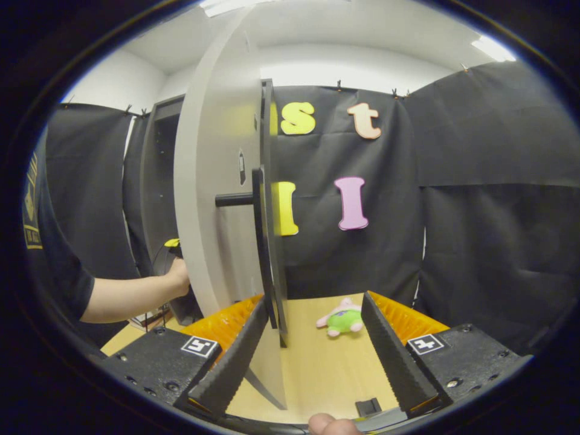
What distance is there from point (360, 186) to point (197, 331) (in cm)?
98.1

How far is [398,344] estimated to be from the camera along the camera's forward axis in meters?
0.065

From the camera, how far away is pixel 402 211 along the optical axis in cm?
91.0

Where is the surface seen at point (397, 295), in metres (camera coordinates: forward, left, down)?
(0.968, -0.643, 0.539)

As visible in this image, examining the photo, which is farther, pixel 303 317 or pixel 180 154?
pixel 303 317

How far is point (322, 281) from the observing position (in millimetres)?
1001

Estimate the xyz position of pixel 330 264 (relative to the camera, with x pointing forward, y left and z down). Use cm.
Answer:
(98.9, -21.0, 28.2)

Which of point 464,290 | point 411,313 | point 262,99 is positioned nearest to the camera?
point 411,313

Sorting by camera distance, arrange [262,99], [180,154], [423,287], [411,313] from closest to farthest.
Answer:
[411,313]
[180,154]
[262,99]
[423,287]

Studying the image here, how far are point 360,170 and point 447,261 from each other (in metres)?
0.718

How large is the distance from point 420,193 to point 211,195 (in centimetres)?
106.7

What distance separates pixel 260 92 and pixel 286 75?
0.893 meters

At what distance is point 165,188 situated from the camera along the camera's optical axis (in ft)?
1.522

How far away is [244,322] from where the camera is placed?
10.6 cm

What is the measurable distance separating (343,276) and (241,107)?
0.995 m

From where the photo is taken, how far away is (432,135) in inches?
27.55

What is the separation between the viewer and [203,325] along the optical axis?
0.093 meters

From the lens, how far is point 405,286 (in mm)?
953

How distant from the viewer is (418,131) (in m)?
0.792

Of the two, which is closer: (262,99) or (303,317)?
(262,99)

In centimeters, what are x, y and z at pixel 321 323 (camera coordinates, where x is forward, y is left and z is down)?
(57.9, -10.2, 41.8)

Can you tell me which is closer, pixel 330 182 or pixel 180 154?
pixel 180 154

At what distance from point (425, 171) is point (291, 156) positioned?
0.723m
